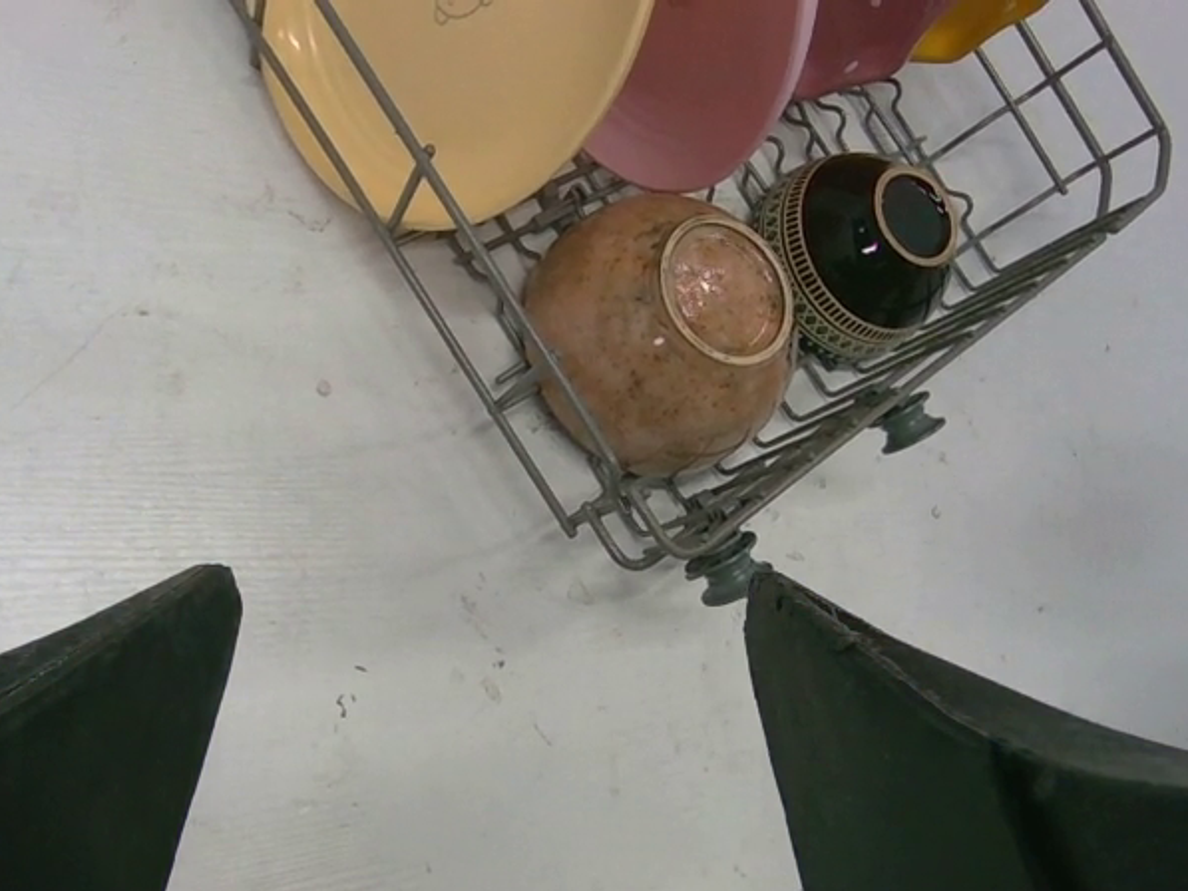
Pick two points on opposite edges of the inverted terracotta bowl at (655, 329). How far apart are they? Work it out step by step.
True size ≈ 12.0 cm
Opposite edges: (641, 195), (672, 473)
Size in pixels = √((672 - 641)² + (473 - 195)²) = 280 px
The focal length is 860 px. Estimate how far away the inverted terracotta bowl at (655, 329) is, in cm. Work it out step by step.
Distance = focal length × true size / size in pixels = 860 × 12.0 / 280 = 36.9 cm
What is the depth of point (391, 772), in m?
0.34
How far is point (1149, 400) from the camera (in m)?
0.57
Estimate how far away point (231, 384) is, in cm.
35.0
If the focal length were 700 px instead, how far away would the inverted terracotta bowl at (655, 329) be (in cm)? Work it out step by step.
Distance = focal length × true size / size in pixels = 700 × 12.0 / 280 = 30.0 cm
